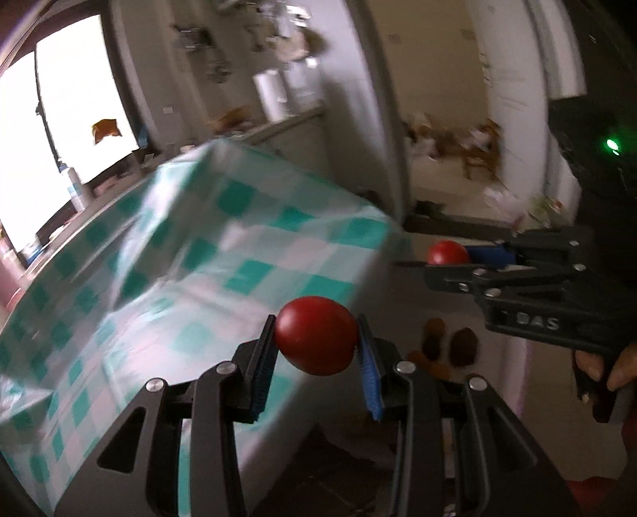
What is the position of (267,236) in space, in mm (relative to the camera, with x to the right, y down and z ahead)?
(-71, -36, 342)

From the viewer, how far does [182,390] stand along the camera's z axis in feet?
0.228

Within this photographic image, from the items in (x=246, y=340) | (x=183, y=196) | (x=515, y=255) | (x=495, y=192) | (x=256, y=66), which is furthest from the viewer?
(x=495, y=192)

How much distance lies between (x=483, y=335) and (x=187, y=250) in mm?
557

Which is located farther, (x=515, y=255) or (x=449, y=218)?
(x=449, y=218)

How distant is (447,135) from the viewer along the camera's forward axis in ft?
6.825

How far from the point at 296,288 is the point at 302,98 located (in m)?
1.154

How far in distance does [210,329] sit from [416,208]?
158.0 centimetres

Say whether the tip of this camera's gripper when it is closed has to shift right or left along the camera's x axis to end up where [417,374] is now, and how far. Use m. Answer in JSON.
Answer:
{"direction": "right", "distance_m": 0.034}

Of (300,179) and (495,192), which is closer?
(300,179)

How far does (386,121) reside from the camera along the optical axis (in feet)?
3.474

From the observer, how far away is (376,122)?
1042mm

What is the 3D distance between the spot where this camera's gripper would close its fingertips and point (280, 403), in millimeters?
86

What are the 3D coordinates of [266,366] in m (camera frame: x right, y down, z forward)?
(-0.020, 0.041, 0.089)

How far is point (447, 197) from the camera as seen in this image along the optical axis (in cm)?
159.1

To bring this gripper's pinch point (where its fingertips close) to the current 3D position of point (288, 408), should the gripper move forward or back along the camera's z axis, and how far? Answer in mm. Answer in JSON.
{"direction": "forward", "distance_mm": 30}

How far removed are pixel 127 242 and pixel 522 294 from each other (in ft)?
1.989

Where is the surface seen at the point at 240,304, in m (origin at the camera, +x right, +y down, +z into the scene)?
(-0.087, 0.048, 0.266)

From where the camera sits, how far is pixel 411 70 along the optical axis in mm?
1872

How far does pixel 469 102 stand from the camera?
1762 millimetres

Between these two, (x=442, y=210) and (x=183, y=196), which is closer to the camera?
(x=183, y=196)

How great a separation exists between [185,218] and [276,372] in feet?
1.018

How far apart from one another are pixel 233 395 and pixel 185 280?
0.328m

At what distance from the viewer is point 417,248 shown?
4.190 feet

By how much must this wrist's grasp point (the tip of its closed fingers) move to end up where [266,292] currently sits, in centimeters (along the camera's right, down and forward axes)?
(-5.6, -0.1, 14.0)

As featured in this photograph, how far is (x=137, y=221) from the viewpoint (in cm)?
44.3

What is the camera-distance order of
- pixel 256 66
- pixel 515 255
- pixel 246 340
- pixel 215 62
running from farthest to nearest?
pixel 256 66 > pixel 215 62 > pixel 246 340 > pixel 515 255
